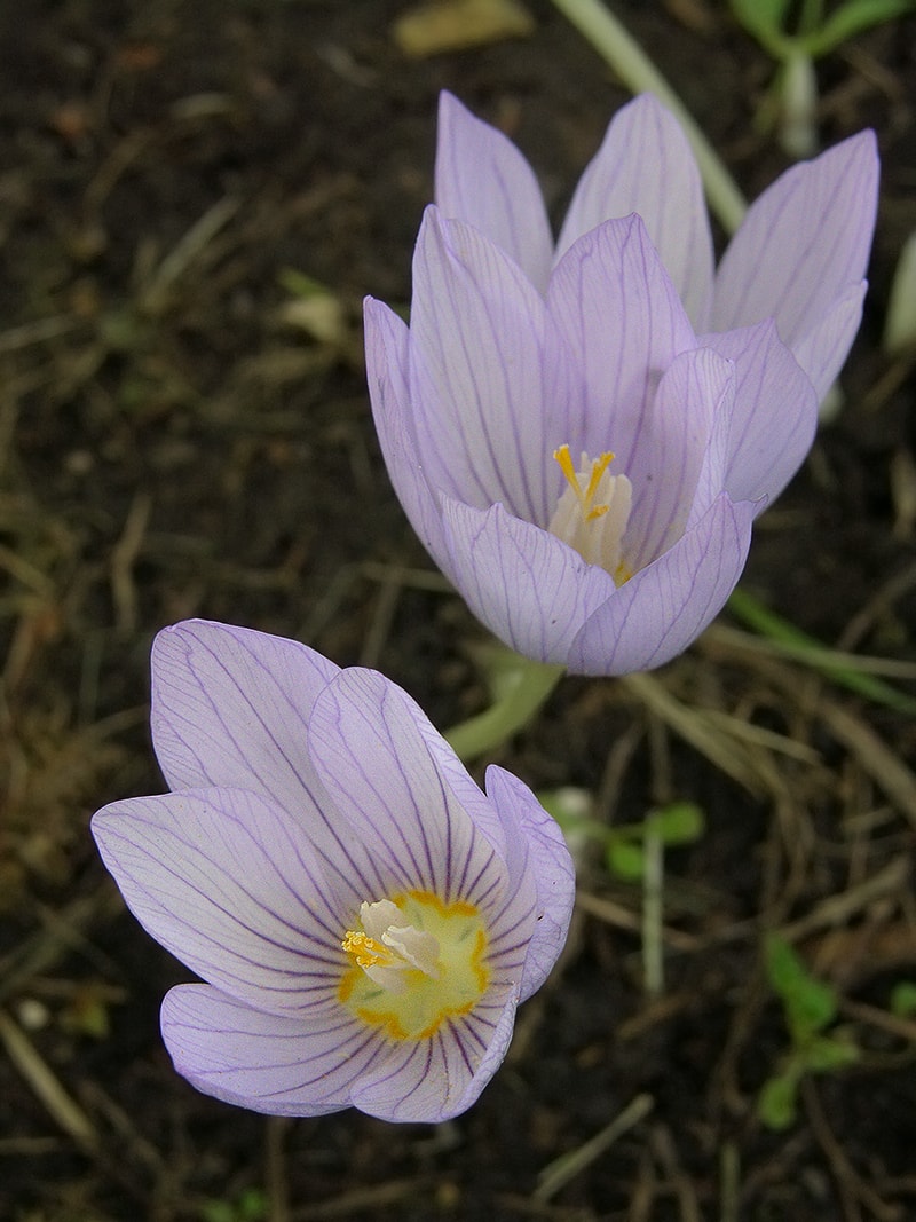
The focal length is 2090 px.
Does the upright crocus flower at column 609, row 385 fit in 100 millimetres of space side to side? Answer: yes
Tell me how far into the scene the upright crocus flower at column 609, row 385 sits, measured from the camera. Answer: about 195 millimetres
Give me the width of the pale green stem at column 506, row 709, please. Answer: about 4 millimetres
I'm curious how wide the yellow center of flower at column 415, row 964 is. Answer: about 13 millimetres
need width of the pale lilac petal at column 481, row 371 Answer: about 15 millimetres
